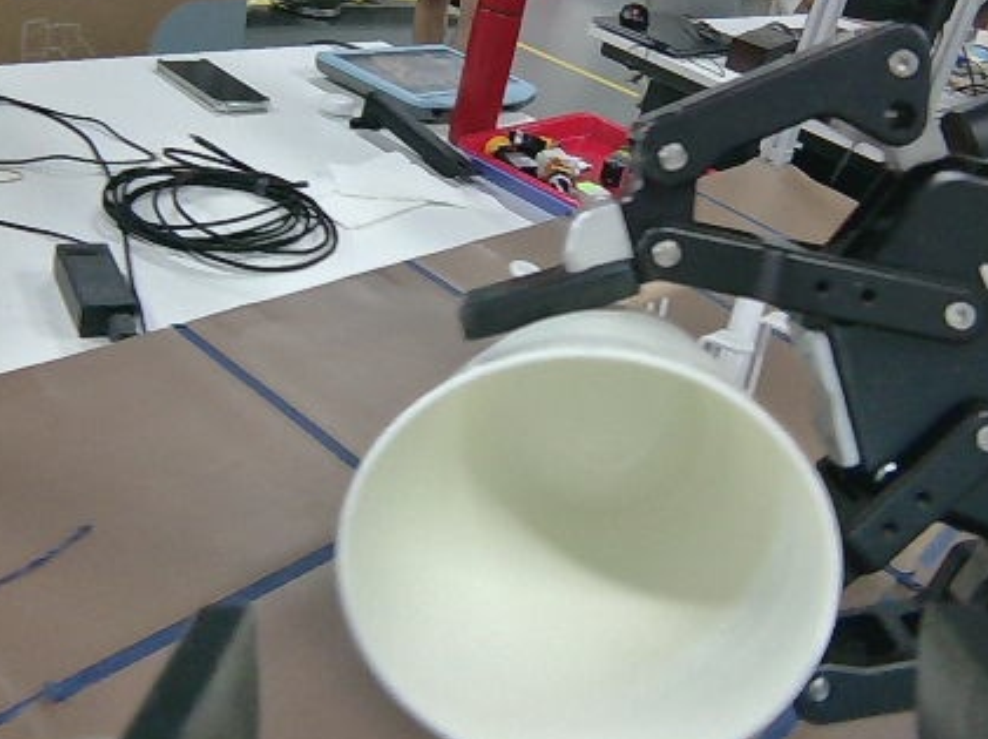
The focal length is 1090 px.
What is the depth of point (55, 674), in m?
0.505
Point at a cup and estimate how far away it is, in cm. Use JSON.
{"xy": [590, 552], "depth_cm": 23.7}
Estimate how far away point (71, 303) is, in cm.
88.6
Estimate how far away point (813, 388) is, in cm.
23.9
